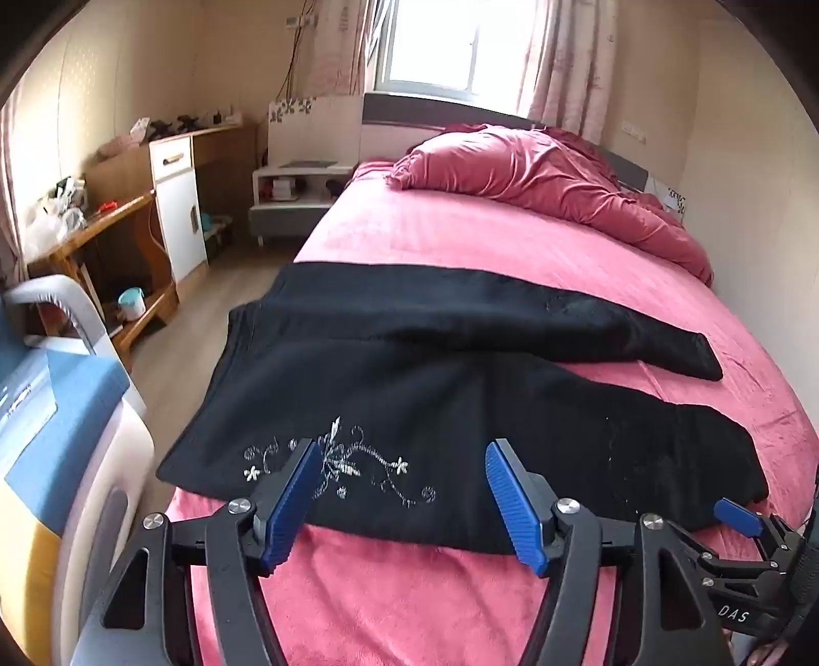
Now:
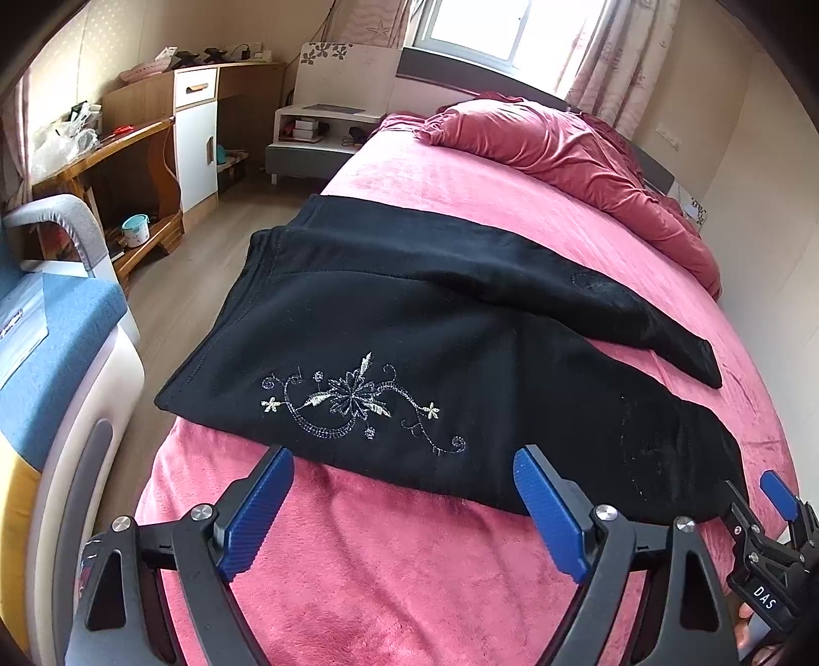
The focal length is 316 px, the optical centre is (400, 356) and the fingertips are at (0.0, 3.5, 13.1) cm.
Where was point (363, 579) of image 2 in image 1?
[345, 622]
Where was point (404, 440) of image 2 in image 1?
[375, 496]
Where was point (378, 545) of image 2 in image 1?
[357, 592]
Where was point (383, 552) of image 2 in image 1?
[362, 598]
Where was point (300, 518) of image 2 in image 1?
[285, 571]
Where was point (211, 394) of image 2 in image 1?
[203, 465]
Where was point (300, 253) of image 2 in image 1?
[273, 326]
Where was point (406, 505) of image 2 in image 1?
[382, 556]
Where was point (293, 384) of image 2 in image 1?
[271, 454]
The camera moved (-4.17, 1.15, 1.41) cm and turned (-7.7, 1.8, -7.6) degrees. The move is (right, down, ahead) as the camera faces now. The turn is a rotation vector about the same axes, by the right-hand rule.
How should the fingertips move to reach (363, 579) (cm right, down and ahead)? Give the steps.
Same point in image 1: (345, 622)
Lens distortion: too large to triangulate
Estimated depth ≈ 16.3 cm
Right of the camera ≈ -2.4 cm
Down from the camera ≈ 14.1 cm
From the fingertips = (right, down, depth) − fingertips = (-2.4, 14.1, 16.3) − (0.0, 3.5, 13.1) = (-2.4, 10.6, 3.2) cm
Would closing now pinch that exact spot? no
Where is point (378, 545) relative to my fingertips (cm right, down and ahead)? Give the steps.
Same point in image 1: (357, 592)
Lens distortion: too large to triangulate
Estimated depth ≈ 18.0 cm
Right of the camera ≈ -1.4 cm
Down from the camera ≈ 12.3 cm
From the fingertips = (right, down, depth) − fingertips = (-1.4, 12.3, 18.0) − (0.0, 3.5, 13.1) = (-1.4, 8.8, 4.9) cm
Would closing now pinch that exact spot? no
